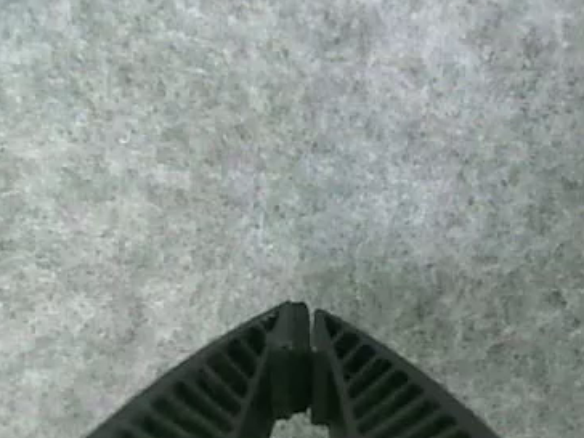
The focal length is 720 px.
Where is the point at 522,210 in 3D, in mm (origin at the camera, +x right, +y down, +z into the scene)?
(45, -2, 138)

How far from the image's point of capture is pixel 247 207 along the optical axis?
0.459 feet

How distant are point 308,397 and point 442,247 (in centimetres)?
4.1

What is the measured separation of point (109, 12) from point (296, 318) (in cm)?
7.0

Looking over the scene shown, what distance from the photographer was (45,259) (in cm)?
14.0

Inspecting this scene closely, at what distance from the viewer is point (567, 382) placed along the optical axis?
135 mm

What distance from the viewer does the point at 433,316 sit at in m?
0.14

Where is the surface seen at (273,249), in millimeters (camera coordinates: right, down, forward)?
(-3, 6, 139)

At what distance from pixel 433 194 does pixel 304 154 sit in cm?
2.6

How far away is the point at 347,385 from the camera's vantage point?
105mm

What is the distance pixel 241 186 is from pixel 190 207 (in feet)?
0.03

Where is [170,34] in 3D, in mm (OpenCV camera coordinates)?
(-23, -36, 143)

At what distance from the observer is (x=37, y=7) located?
0.14 meters

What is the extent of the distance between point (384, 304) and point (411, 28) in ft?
0.18

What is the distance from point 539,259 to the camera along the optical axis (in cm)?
13.7

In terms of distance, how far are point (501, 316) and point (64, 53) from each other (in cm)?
9.8

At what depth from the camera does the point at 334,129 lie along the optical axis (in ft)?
0.46

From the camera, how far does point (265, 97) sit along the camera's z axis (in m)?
0.14
